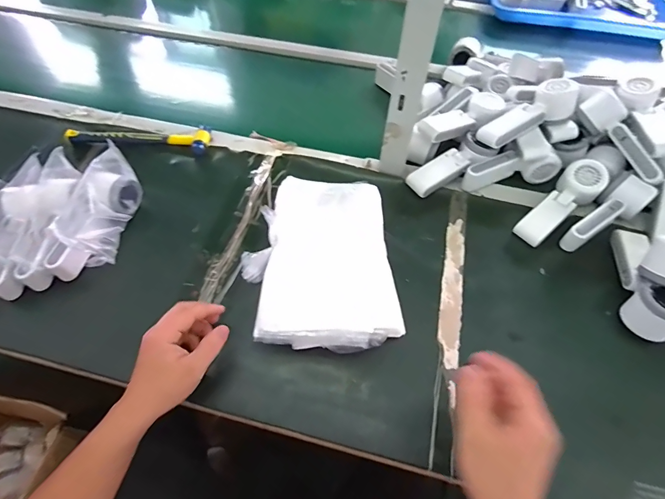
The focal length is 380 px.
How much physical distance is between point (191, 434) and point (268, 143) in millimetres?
493

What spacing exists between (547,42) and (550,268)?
0.76 metres

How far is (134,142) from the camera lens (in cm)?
64.0

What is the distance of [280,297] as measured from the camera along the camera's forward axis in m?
0.46

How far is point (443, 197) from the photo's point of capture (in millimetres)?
600

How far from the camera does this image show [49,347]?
537 mm

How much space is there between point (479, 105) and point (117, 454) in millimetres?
695

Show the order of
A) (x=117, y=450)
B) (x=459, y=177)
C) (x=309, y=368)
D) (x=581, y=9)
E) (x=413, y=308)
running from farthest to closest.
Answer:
(x=581, y=9)
(x=459, y=177)
(x=413, y=308)
(x=309, y=368)
(x=117, y=450)

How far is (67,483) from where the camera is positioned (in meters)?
0.35

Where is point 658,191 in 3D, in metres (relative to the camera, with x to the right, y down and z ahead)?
(0.486, -0.086, 0.563)

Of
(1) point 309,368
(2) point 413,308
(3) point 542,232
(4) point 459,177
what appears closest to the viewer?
(1) point 309,368

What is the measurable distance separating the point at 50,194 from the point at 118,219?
89 millimetres

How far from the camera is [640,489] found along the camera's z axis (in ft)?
1.30

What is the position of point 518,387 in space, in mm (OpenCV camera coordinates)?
(154, 115, 313)

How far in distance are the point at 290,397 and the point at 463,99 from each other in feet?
1.82

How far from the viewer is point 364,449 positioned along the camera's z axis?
0.41 m

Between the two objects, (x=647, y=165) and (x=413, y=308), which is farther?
(x=647, y=165)

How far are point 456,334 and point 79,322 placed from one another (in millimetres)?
538

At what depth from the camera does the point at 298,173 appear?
60.8 cm

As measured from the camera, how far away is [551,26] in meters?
0.94

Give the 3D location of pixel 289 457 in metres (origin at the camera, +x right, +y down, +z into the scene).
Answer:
(-0.063, 0.300, 0.543)

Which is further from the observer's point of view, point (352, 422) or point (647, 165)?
point (647, 165)

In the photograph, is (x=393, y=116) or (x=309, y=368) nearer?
(x=309, y=368)
